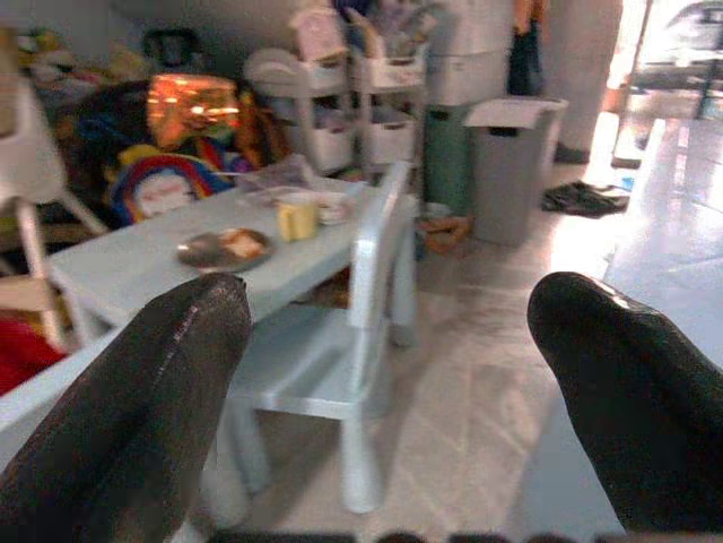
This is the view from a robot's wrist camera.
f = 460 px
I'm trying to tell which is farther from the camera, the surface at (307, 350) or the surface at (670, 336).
the surface at (307, 350)
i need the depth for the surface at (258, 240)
36.5 inches
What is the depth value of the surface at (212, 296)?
3.3 inches
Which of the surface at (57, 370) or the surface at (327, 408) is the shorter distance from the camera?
the surface at (57, 370)
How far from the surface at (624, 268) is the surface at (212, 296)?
10.4 inches
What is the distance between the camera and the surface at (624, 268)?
10.8 inches
